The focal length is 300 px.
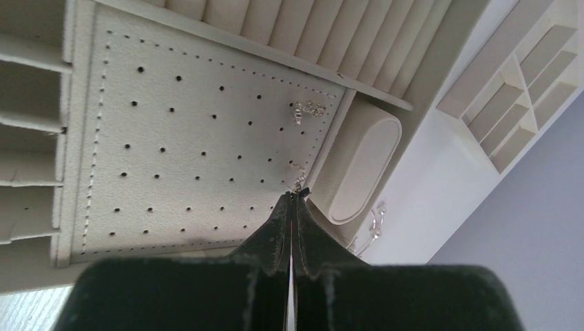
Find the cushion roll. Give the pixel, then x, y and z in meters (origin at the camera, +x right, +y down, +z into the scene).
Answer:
(359, 166), at (0.035, 0.000, 0.162)

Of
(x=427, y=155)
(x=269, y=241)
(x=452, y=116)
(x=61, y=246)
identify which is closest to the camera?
(x=269, y=241)

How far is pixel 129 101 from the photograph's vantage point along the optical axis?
3.86 inches

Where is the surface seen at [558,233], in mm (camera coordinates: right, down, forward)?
(467, 120, 520)

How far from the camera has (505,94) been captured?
35.4 centimetres

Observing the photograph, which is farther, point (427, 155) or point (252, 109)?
point (427, 155)

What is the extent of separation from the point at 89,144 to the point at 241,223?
0.258 ft

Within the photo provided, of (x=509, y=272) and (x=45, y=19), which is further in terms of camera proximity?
(x=509, y=272)

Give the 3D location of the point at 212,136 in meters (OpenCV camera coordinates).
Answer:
(-0.033, -0.012, 0.121)

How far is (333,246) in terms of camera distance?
0.084 meters

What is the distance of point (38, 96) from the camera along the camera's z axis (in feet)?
0.290

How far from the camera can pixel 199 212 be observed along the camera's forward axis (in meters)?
0.137

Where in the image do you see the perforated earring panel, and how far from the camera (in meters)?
(192, 117), 0.112 meters

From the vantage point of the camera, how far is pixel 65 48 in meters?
0.081

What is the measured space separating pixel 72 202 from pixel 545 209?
698 millimetres

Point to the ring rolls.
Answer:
(324, 28)

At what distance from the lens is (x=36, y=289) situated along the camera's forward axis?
10.5 cm

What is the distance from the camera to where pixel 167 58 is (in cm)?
9.7

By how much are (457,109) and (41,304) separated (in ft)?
1.289

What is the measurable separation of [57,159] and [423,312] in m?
0.112
